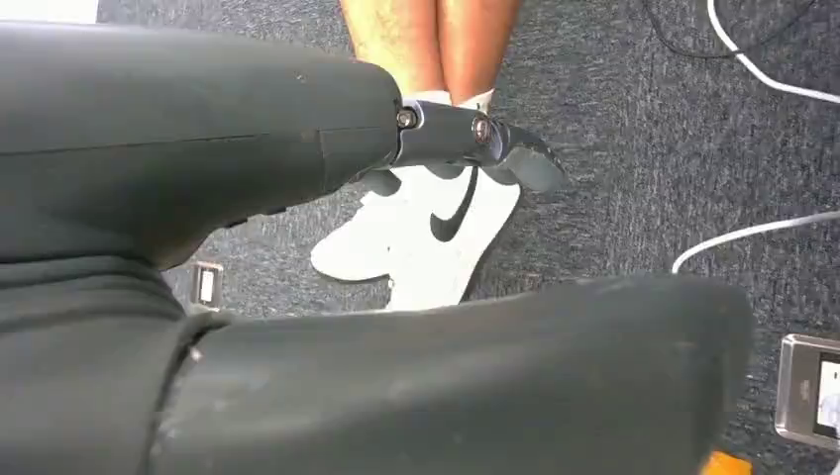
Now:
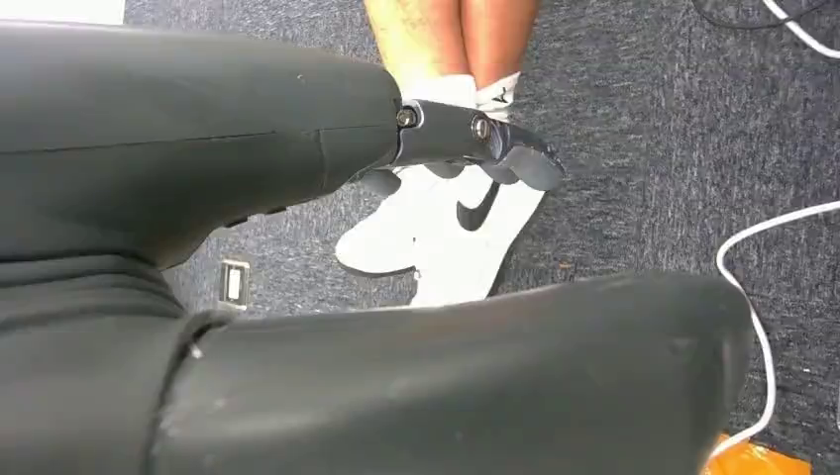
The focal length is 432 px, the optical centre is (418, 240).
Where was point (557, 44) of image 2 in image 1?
[530, 61]
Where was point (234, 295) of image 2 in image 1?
[207, 297]
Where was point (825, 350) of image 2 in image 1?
[766, 358]
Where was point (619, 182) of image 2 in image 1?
[585, 196]
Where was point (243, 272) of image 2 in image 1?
[216, 274]
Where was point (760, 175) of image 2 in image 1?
[712, 195]
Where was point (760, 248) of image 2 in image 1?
[711, 263]
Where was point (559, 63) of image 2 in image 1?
[531, 81]
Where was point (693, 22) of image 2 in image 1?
[656, 48]
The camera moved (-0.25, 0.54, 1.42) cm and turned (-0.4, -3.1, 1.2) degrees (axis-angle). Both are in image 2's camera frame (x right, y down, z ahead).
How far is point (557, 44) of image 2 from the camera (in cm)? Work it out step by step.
Same point in image 1: (530, 61)
Lens distortion: small
Without the rotation = (530, 61) rotated by (0.4, 3.1, -1.2) degrees = (552, 52)
Shift in y = 52 - 44 = 8 px, too small to triangulate
Depth ~ 53.4 cm
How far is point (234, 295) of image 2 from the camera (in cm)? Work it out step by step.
Same point in image 1: (207, 297)
Lens distortion: small
Without the rotation = (207, 297) rotated by (0.4, 3.1, -1.2) degrees = (237, 297)
Shift in x = 237 - 234 = 3 px, too small to triangulate
Depth ~ 93.2 cm
